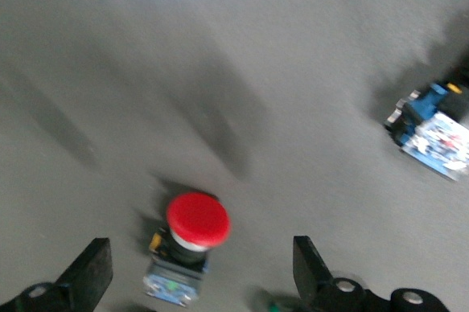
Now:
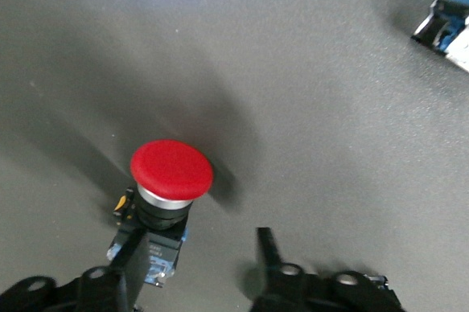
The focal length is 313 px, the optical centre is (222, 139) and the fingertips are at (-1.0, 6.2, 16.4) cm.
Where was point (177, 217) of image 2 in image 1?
[202, 256]
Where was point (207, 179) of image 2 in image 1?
[226, 226]
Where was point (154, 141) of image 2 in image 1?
[184, 194]
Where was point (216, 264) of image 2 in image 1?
[230, 287]
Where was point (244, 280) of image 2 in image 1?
[252, 300]
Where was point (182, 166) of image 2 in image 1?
[206, 218]
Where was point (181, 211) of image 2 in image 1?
[205, 250]
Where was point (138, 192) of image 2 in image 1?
[171, 235]
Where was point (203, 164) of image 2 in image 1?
[222, 216]
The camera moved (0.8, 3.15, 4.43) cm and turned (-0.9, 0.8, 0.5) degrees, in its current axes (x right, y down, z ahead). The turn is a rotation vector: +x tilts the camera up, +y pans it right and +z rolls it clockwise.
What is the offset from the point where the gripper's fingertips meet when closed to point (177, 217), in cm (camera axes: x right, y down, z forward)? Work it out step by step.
In image 1: (202, 256)
Lens distortion: small
Without the rotation = (202, 256) rotated by (0.9, -0.8, -0.5) degrees = (199, 251)
Parallax in y = 251 - 217 = 34 px
Pixels from centre = 251 - 139 = 112 px
Depth = (focal length × move down - pixels from centre × move ahead) / parallax = (313 × 3.15 - 112 × 4.43) / 34 = (985.95 - 496.16) / 34 = 489.79 / 34 = 14.4 cm
Right of the camera = (x - centre x) × depth / focal length = (177 - 222) × 14.4 / 313 = -2.1 cm
Down from the camera = (y - centre y) × depth / focal length = (217 - 139) × 14.4 / 313 = 3.6 cm
Offset = (right, down, depth) - fingertips = (-2.1, 3.6, 14.4) - (-1.0, 6.2, 16.4) = (-1.1, -2.6, -2.0) cm
Between the fingers? no
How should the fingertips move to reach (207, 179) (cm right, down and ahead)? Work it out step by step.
In image 1: (226, 226)
Lens distortion: small
Without the rotation = (226, 226) rotated by (0.9, -0.8, -0.5) degrees = (222, 221)
Parallax in y = 221 - 179 = 42 px
Pixels from centre = 221 - 139 = 82 px
Depth = (focal length × move down - pixels from centre × move ahead) / parallax = (313 × 3.15 - 82 × 4.43) / 42 = (985.95 - 363.26) / 42 = 622.69 / 42 = 14.8 cm
Right of the camera = (x - centre x) × depth / focal length = (207 - 222) × 14.8 / 313 = -0.7 cm
Down from the camera = (y - centre y) × depth / focal length = (179 - 139) × 14.8 / 313 = 1.9 cm
Offset = (right, down, depth) - fingertips = (-0.7, 1.9, 14.8) - (-1.0, 6.2, 16.4) = (0.3, -4.3, -1.6) cm
Between the fingers? no
